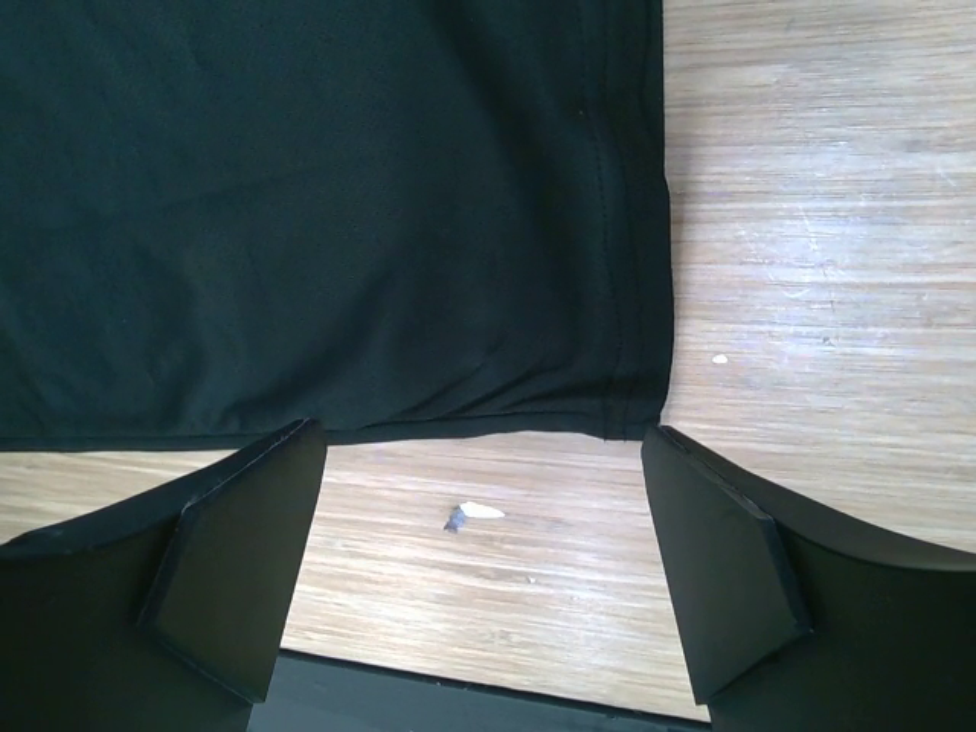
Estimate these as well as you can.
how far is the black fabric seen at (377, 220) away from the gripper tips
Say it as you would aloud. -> Eighty-four millimetres
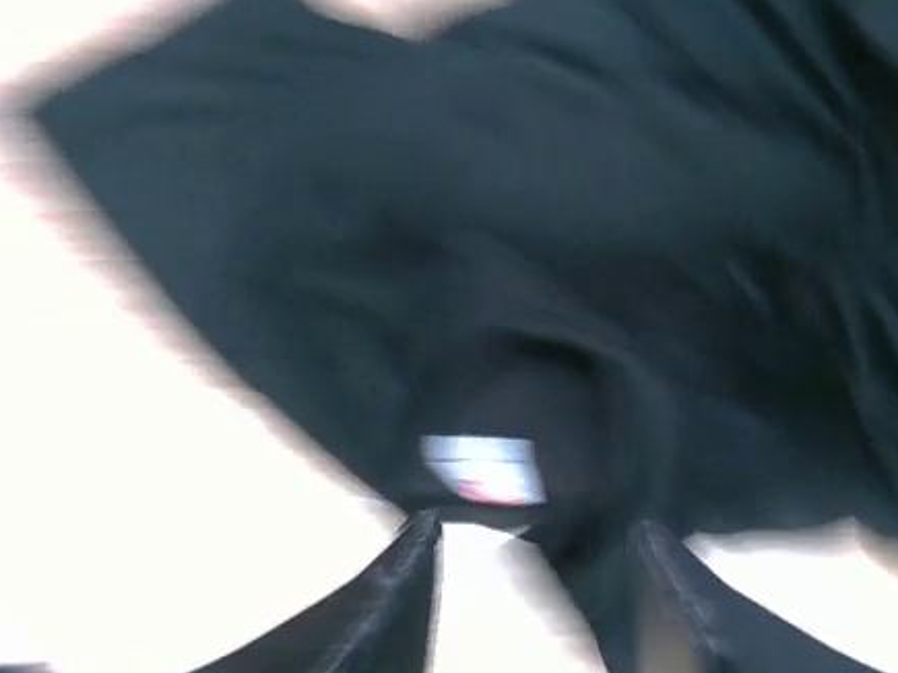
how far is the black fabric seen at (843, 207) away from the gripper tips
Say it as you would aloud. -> Three hundred thirty-three millimetres
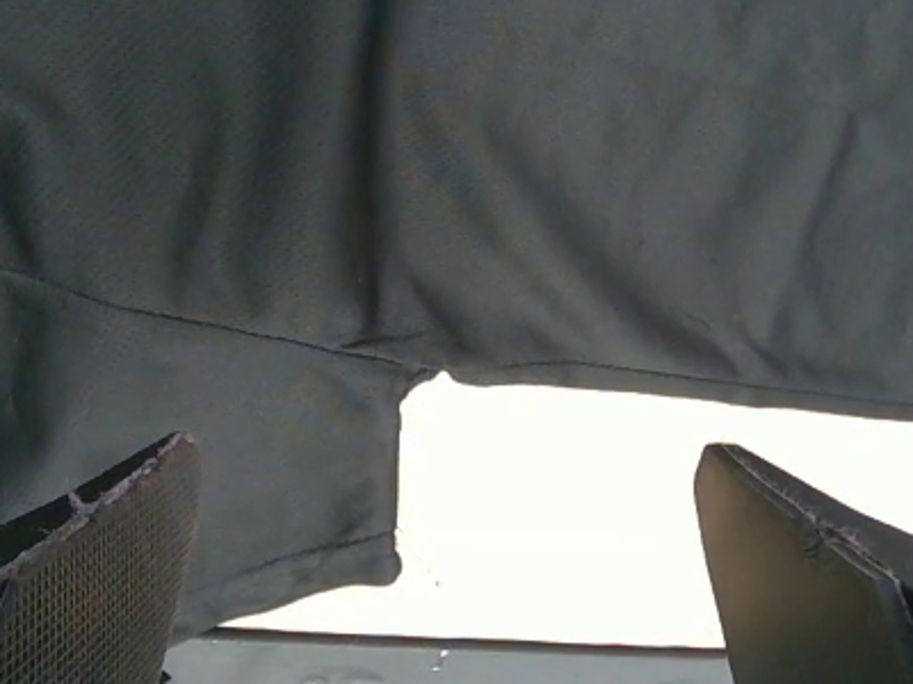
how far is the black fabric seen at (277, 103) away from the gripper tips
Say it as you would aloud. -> Ninety-four millimetres
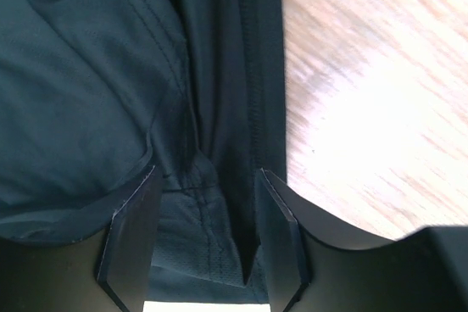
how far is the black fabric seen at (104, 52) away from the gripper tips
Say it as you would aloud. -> Seventy-three millimetres
